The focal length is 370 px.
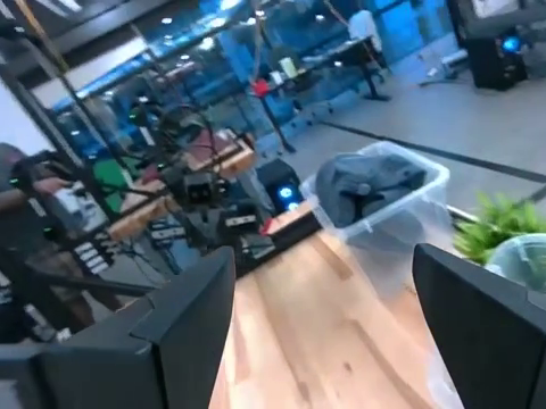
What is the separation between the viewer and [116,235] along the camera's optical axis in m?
1.801

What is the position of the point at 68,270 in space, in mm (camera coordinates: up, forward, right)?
(-325, 1860, -992)

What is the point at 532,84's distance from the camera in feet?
10.054

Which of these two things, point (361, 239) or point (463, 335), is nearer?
point (463, 335)

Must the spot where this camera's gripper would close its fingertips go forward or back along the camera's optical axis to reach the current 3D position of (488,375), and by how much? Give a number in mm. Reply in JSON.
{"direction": "back", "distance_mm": 33}

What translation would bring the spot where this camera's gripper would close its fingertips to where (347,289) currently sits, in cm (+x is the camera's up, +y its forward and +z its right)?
(-12.7, 52.3, 11.2)

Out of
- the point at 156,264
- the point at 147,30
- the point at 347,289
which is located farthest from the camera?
the point at 147,30

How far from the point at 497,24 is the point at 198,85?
3.295 m

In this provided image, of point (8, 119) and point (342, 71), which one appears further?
point (342, 71)

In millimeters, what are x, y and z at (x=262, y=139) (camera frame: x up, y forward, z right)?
(878, 5004, -134)

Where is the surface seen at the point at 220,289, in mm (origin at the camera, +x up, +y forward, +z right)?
(-20, 90, -13)

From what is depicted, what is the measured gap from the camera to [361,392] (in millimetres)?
454

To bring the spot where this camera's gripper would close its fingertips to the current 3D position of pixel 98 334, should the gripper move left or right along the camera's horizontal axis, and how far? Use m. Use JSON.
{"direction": "left", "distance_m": 0.046}

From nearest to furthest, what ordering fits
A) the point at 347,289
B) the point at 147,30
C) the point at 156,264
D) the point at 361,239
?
the point at 361,239, the point at 347,289, the point at 156,264, the point at 147,30

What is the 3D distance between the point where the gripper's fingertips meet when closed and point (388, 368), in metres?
0.424

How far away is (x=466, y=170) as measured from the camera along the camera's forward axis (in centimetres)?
244.3

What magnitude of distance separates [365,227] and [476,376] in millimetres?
412

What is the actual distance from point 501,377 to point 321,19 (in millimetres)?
5239

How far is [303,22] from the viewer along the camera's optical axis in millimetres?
4664

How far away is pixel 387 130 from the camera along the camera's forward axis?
12.460 feet

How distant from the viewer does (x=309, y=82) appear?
15.865ft

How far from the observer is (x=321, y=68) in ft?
15.784

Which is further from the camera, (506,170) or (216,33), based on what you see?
(216,33)

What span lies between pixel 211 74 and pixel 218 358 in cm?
490.2

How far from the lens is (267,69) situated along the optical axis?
4758 mm

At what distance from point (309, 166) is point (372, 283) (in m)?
3.427

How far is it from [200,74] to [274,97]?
960mm
